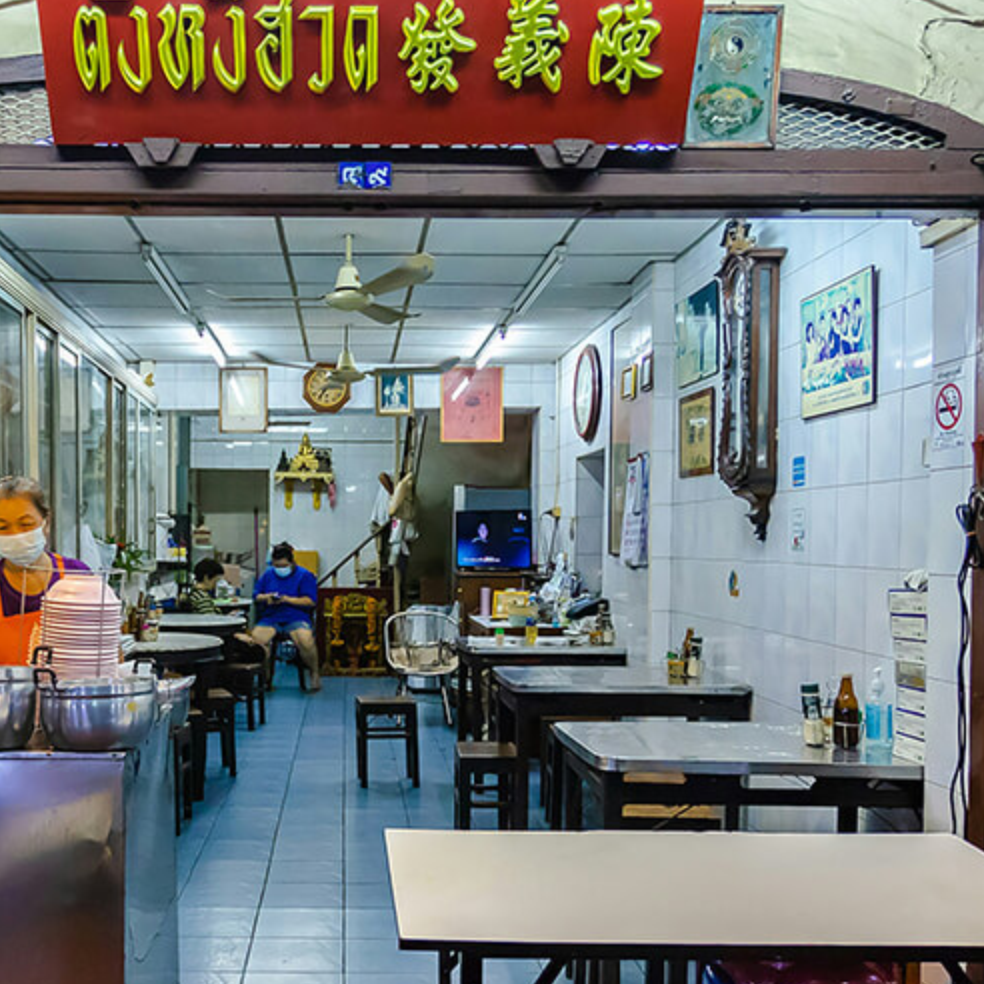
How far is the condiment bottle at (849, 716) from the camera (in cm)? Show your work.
Edges: (847, 674), (847, 748)
True size ≈ 24.2 cm
Apparent size = 748 - 674 = 74 px
Focal length ≈ 1140 px
Distance from the camera = focal length · true size / apparent size = 1140 · 24.2 / 74 = 372.8 cm
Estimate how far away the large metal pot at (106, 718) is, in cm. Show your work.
Edges: (39, 719), (157, 709)
True size ≈ 32.2 cm
Apparent size = √((157 - 39)² + (719 - 709)²) = 118 px
Distance from the camera = focal length · true size / apparent size = 1140 · 32.2 / 118 = 311.1 cm
